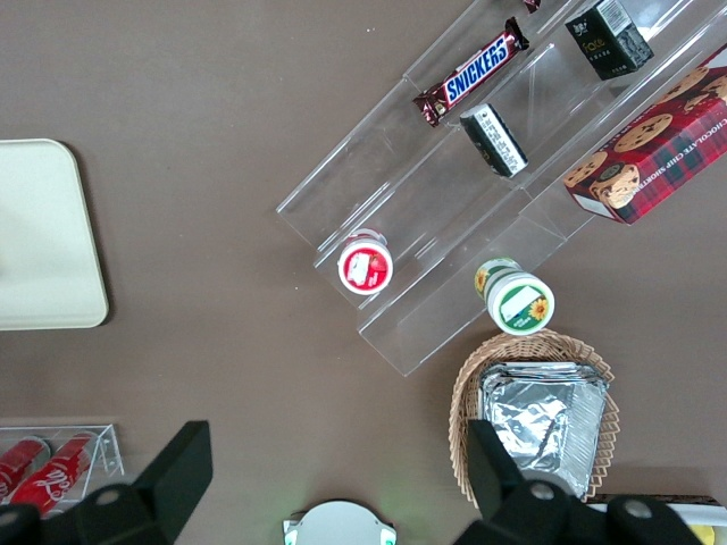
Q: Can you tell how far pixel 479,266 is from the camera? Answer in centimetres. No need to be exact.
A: 49 centimetres.
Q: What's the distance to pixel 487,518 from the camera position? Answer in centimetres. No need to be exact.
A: 10 centimetres.
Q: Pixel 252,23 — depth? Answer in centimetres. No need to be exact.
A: 52 centimetres.
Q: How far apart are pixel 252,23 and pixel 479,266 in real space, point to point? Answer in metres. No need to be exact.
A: 0.38 metres.
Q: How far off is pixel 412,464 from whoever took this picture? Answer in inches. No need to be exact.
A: 27 inches.
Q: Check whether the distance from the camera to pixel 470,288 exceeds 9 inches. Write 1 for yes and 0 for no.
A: 1
